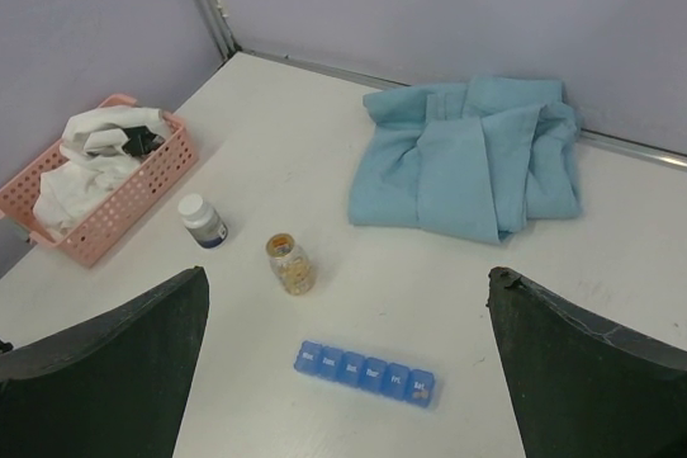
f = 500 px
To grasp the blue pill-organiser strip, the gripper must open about 3.7 cm.
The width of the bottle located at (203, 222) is 4.9 cm.
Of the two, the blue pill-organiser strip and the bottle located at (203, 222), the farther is the bottle.
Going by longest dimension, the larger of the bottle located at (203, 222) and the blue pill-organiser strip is the blue pill-organiser strip.
